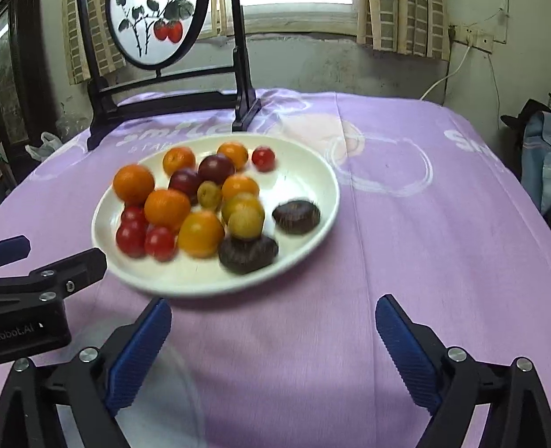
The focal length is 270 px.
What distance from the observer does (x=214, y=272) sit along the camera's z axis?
0.216 metres

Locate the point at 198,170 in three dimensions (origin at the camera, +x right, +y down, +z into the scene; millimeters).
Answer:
(-85, -59, 289)

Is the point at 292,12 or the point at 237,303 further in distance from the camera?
the point at 292,12

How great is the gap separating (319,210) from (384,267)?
75 millimetres

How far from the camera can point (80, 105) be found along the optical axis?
44.15 inches

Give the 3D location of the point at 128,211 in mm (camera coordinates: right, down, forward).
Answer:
(-144, -12, 238)

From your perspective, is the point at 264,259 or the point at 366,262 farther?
the point at 366,262

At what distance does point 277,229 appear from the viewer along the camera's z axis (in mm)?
252

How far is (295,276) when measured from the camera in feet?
0.719

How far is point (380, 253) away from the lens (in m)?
0.227

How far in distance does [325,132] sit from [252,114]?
0.510 ft

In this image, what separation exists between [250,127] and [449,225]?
342 mm

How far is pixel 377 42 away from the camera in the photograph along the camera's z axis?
647 millimetres

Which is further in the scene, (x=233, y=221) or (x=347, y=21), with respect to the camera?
(x=347, y=21)

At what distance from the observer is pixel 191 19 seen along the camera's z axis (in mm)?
322

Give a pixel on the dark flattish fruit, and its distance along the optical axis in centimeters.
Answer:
(248, 252), 19.8 centimeters

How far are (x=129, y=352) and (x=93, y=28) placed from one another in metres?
1.349

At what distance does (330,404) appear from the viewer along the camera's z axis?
14.2 cm
